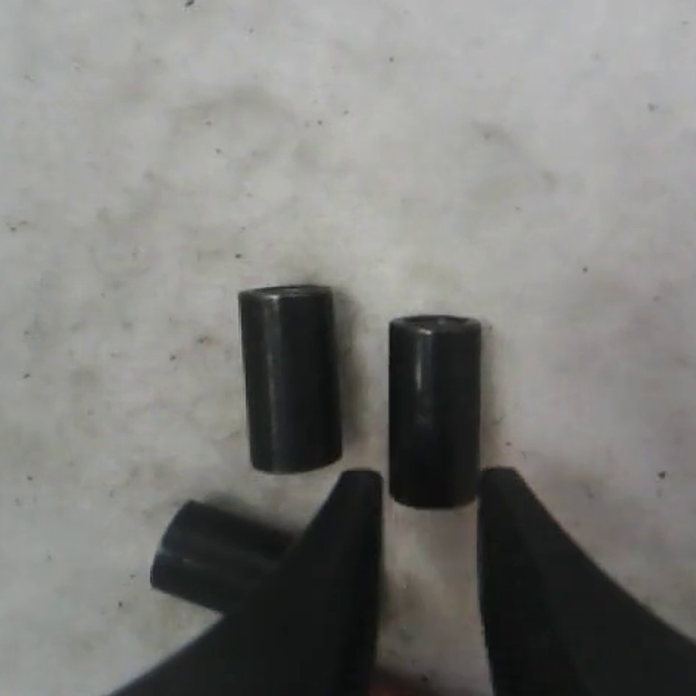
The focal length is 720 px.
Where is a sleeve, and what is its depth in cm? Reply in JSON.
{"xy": [436, 408], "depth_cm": 12.8}
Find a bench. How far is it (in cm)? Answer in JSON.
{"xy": [621, 219], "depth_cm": 13.8}
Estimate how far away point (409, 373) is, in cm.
12.9
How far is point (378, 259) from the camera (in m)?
0.143
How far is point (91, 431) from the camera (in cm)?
15.1
